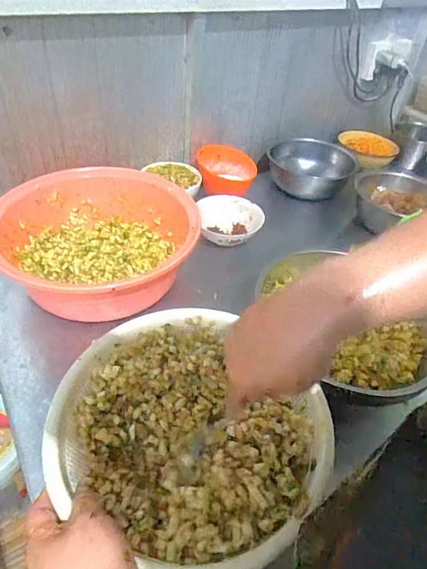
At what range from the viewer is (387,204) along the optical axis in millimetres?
971

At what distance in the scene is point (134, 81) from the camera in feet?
2.670

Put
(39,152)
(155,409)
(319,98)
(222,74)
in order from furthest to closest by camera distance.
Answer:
(319,98) → (222,74) → (39,152) → (155,409)

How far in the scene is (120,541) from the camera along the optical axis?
30.7cm

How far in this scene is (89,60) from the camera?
2.400ft

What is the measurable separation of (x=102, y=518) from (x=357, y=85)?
125.2cm

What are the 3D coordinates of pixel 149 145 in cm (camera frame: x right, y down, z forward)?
(-14.5, -31.8, 93.7)

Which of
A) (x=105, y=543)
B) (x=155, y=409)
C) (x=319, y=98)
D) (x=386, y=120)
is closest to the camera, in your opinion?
(x=105, y=543)

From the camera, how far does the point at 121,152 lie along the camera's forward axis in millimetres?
896

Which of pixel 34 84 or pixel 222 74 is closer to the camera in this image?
pixel 34 84

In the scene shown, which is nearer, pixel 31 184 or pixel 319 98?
pixel 31 184

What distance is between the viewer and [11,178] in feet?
2.659

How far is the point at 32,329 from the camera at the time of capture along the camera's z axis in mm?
636

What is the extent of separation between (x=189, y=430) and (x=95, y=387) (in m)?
0.111

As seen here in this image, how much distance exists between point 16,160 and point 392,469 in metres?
0.809

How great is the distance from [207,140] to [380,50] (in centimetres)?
57.2

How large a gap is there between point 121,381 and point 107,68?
607 mm

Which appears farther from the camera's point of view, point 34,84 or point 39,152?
point 39,152

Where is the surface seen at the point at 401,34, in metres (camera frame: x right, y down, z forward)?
(0.532, -0.710, 1.163)

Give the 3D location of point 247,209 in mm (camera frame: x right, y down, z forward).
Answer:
(74, -162, 880)

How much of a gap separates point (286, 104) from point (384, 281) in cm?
96.9

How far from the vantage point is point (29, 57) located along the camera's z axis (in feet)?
2.243

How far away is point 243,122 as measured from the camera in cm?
107.6
